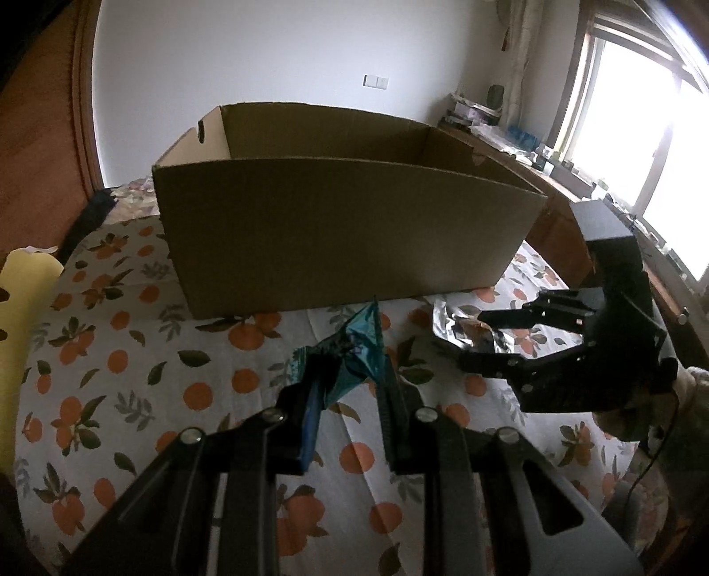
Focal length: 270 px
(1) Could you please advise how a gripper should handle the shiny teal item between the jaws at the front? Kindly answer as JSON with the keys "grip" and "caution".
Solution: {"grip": "gentle but steady", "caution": "avoid crushing or tearing the thin, shiny surface"}
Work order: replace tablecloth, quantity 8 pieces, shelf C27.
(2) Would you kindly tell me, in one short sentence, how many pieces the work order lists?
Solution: The work order lists 8 pieces.
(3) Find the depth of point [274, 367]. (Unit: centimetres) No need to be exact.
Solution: 18
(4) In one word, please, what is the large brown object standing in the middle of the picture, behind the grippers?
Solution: Box
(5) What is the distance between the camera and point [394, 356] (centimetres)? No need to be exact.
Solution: 20
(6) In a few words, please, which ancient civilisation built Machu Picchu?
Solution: The Inca civilisation
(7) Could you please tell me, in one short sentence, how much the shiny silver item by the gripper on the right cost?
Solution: I'm sorry, but the photo can't show what it cost.
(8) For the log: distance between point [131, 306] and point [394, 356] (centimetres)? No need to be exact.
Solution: 23
